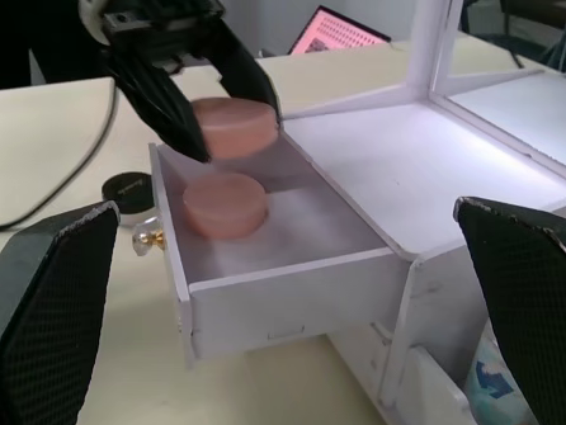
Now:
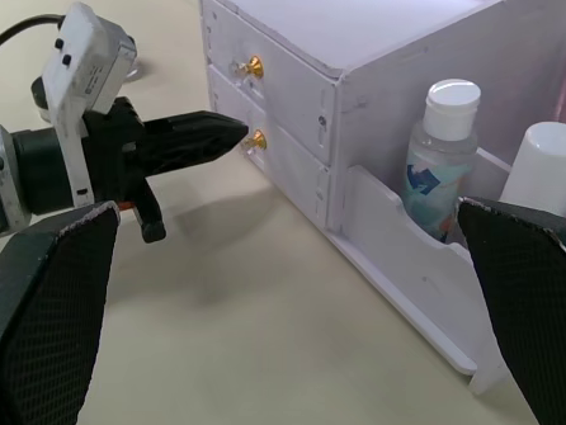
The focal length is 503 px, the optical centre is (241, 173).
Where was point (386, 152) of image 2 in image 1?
[452, 336]
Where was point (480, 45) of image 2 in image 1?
hidden
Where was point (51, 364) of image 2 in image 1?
on the gripper
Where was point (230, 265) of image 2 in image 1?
[272, 424]
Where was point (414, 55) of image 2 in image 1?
hidden
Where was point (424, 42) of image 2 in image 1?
hidden
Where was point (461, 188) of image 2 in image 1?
hidden
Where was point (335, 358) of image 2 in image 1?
out of view
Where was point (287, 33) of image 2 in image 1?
[361, 197]
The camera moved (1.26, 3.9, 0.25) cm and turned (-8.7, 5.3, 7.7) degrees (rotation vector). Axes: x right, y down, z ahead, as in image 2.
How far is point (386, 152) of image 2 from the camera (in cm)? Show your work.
In image 1: (452, 336)
Lens distortion: small
Corrected for the turn = (452, 336) rotated by (8.7, -5.3, -7.7) degrees = (407, 227)
Shift in y = 227 - 152 = 75 px
Pixels from centre = 227 - 173 = 54 px
Depth = (focal length · move down - pixels from centre · move ahead) / shift = (503 · 3.9 - 54 · 0.25) / 75 = (1961.7 - 13.5) / 75 = 1948.2 / 75 = 26.0 cm
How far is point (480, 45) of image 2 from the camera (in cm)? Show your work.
In image 1: hidden, so can't triangulate
Depth by eye ≈ 25.3 cm
